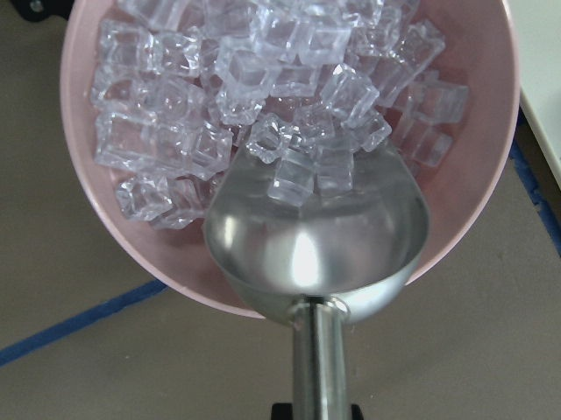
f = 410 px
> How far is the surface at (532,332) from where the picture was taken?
around 275 mm
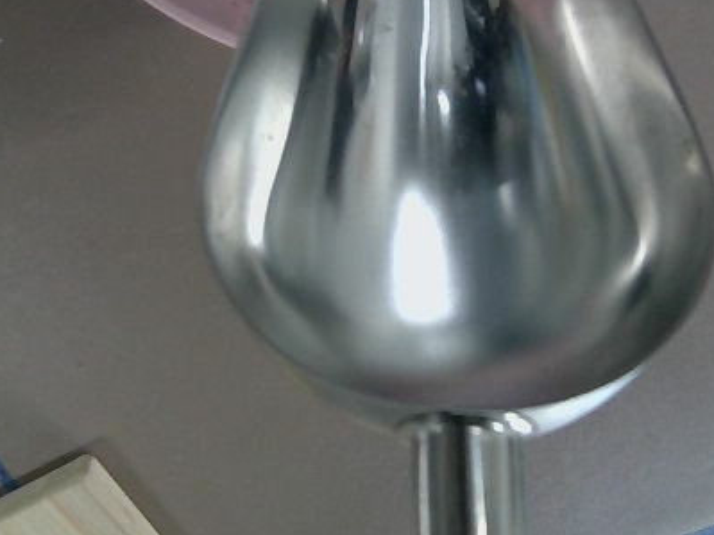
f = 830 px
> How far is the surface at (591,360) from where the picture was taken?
around 136 mm
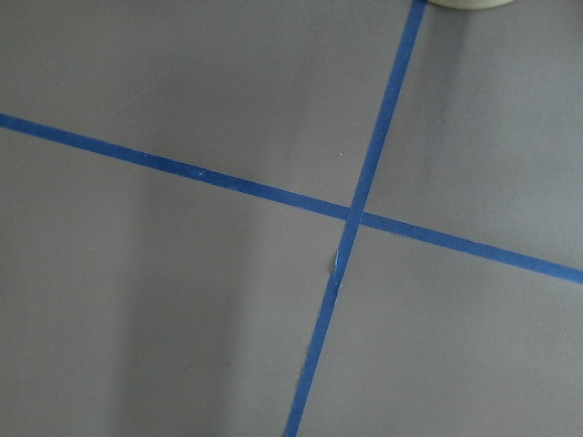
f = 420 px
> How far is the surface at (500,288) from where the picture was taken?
around 315 mm
